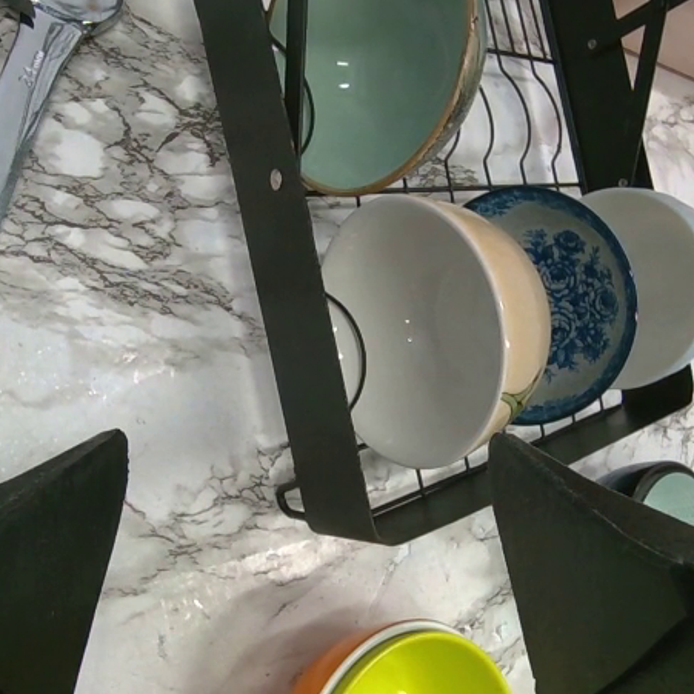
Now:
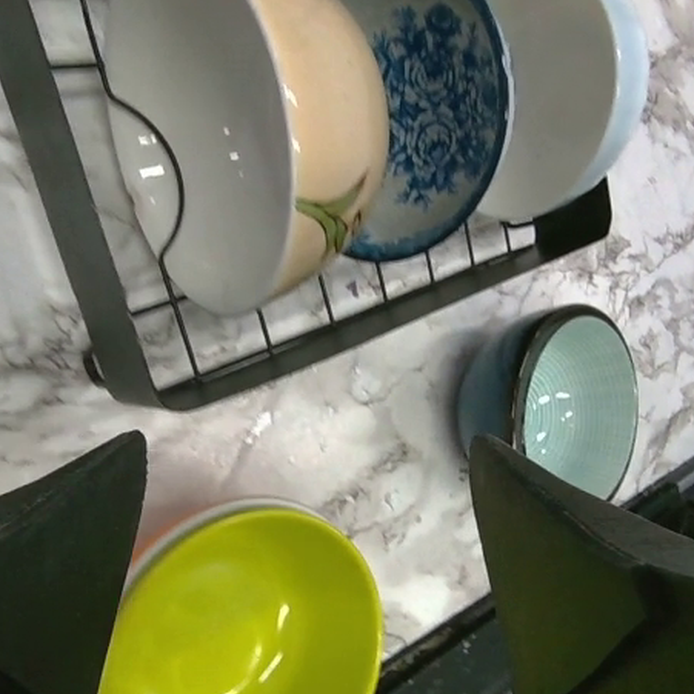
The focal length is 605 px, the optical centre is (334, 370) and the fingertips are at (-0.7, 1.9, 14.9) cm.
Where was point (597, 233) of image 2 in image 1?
[682, 400]
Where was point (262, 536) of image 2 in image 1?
[422, 658]
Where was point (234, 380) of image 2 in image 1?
[404, 516]
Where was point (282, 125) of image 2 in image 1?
[496, 327]
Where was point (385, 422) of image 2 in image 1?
[497, 557]
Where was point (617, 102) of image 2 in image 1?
out of view
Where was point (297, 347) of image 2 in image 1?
[441, 490]
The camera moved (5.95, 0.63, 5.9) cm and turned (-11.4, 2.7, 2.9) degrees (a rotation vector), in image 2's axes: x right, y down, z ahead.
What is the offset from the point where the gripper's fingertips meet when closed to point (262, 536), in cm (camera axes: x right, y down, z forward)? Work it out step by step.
Match in image 1: (422, 658)
Lens distortion: small
Corrected for the turn = (422, 658) rotated by (11.4, -2.7, -2.9) degrees = (398, 517)
Shift in x = 398 - 262 = 136 px
Pixels from centre = 398 - 334 = 64 px
Depth = (focal length * move right - pixels from centre * move ahead) / shift = (605 * 5.95 - 64 * 5.9) / 136 = (3599.75 - 377.6) / 136 = 3222.15 / 136 = 23.7 cm
Right of the camera = (x - centre x) * depth / focal length = (262 - 334) * 23.7 / 605 = -2.8 cm
Down from the camera = (y - centre y) * depth / focal length = (536 - 370) * 23.7 / 605 = 6.5 cm
From the fingertips = (right, down, depth) - fingertips = (-2.8, 6.5, 23.7) - (-0.7, 1.9, 14.9) = (-2.1, 4.6, 8.8) cm
Between the fingers? no
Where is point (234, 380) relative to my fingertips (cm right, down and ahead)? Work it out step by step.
Match in image 1: (404, 516)
Lens distortion: small
Corrected for the turn = (404, 516) rotated by (11.4, -2.7, -2.9) degrees = (378, 390)
Shift in x = 378 - 234 = 144 px
Pixels from centre = 378 - 334 = 44 px
Depth = (focal length * move right - pixels from centre * move ahead) / shift = (605 * 5.95 - 44 * 5.9) / 144 = (3599.75 - 259.6) / 144 = 3340.15 / 144 = 23.2 cm
Right of the camera = (x - centre x) * depth / focal length = (234 - 334) * 23.2 / 605 = -3.8 cm
Down from the camera = (y - centre y) * depth / focal length = (380 - 370) * 23.2 / 605 = 0.4 cm
From the fingertips = (right, down, depth) - fingertips = (-3.8, 0.4, 23.2) - (-0.7, 1.9, 14.9) = (-3.1, -1.5, 8.3) cm
Between the fingers? no
